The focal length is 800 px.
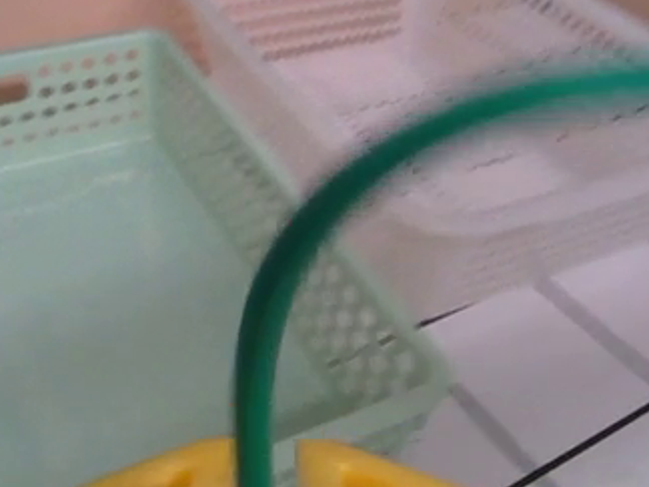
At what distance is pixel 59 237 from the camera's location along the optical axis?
1.540 feet

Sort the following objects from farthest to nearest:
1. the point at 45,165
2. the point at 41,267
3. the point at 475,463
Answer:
the point at 45,165 > the point at 41,267 > the point at 475,463

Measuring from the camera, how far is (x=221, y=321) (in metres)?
0.433

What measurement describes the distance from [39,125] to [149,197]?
0.090m

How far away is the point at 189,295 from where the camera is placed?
44.4cm

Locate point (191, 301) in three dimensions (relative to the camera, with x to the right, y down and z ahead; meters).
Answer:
(-0.075, 0.032, 0.441)

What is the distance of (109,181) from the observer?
0.515m

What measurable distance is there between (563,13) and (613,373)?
268mm

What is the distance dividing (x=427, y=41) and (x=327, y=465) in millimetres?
630

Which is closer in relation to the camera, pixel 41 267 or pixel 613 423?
pixel 613 423

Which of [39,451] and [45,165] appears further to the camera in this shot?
[45,165]

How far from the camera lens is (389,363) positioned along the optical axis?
0.346 meters

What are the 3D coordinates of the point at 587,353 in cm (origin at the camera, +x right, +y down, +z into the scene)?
(14.1, 5.9, 44.6)

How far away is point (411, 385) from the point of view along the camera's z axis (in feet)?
1.093

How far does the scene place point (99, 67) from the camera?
508 mm

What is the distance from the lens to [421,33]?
67.7cm

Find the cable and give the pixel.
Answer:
(257, 363)

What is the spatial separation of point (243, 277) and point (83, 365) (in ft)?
0.346
